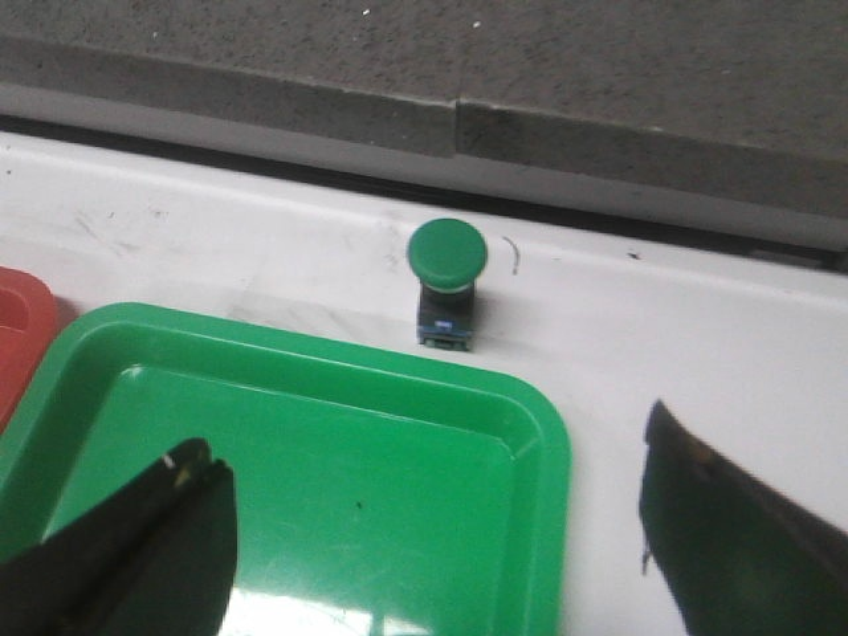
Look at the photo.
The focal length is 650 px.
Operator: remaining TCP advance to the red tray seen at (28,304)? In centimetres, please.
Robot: 22.3cm
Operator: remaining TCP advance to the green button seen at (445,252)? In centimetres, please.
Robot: 19.3cm
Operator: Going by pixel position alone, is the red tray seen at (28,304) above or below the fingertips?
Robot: above
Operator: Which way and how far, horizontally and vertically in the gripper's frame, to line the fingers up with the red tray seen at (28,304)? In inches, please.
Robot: left 8.3in and down 2.0in
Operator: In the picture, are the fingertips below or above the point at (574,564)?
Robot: above
